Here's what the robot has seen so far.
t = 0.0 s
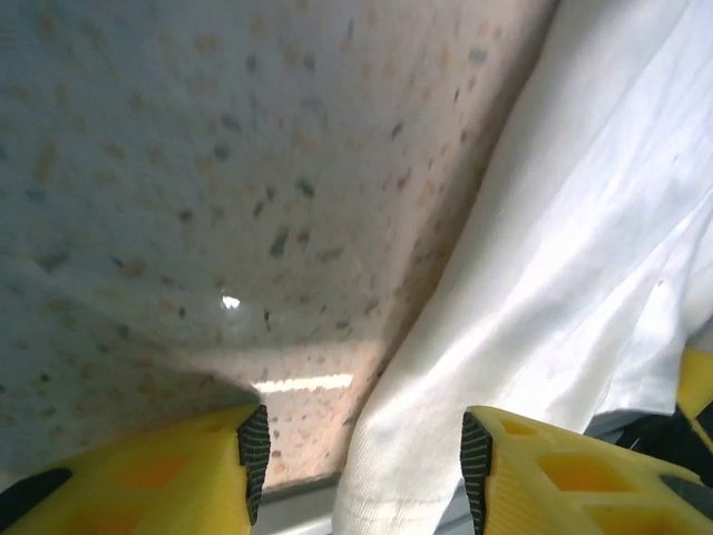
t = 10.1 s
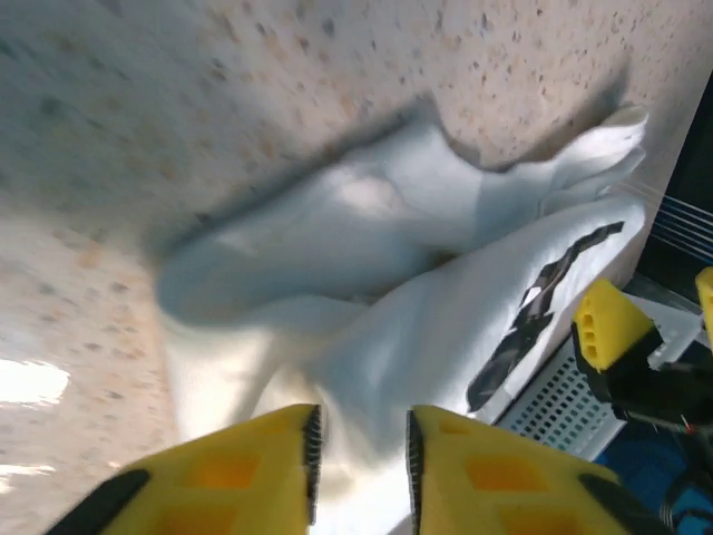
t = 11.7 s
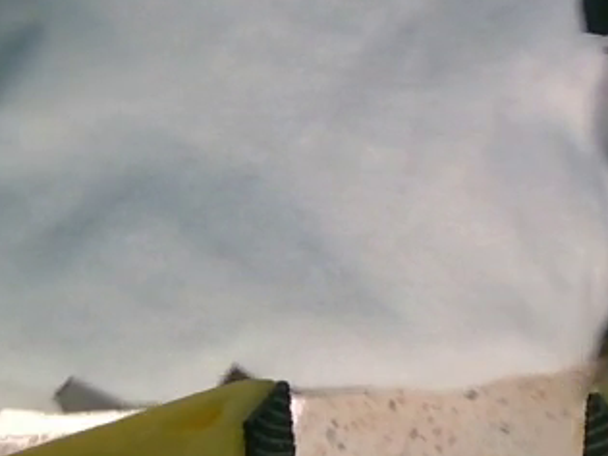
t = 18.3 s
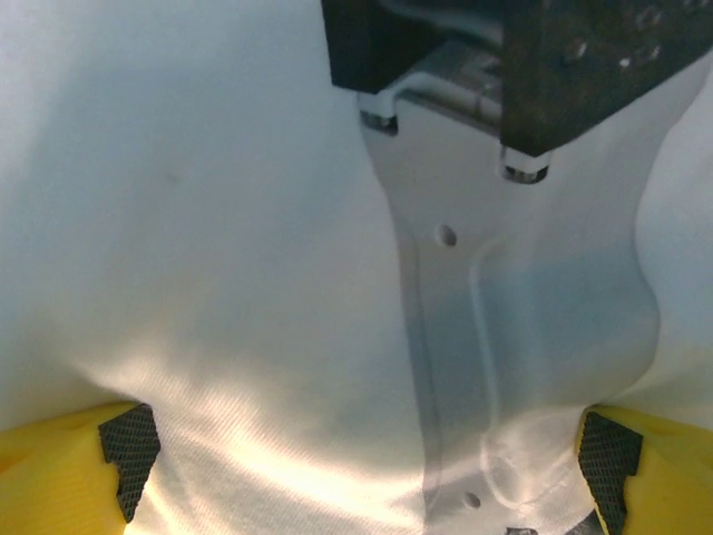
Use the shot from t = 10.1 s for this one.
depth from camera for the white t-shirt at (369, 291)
It's 15.9 cm away.
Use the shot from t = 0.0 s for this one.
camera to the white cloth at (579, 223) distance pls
The white cloth at (579, 223) sits about 11.0 cm away.
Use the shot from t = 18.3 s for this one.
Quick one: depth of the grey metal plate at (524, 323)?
Around 8.1 cm.
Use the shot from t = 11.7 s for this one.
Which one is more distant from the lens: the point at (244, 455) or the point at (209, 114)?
Farther: the point at (209, 114)
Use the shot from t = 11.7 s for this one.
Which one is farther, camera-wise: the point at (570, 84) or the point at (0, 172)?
The point at (570, 84) is the farther one.
